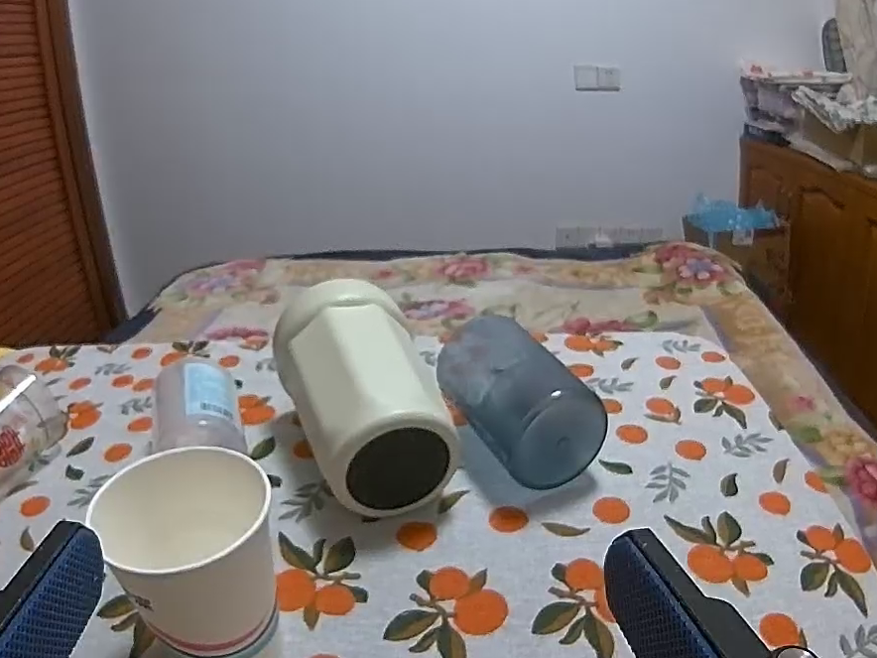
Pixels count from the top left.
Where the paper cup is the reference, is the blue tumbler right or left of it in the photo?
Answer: Right.
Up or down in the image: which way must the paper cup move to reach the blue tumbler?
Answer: Up.
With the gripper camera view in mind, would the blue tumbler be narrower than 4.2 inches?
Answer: Yes.
